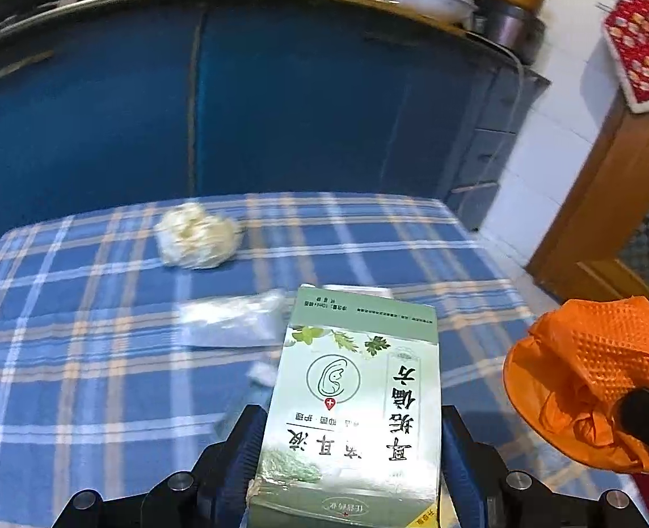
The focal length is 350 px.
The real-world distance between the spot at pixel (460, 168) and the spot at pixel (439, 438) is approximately 112.8 cm.
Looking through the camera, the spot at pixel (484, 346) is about 25.7 cm away.
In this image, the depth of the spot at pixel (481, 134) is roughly 101.4 cm.
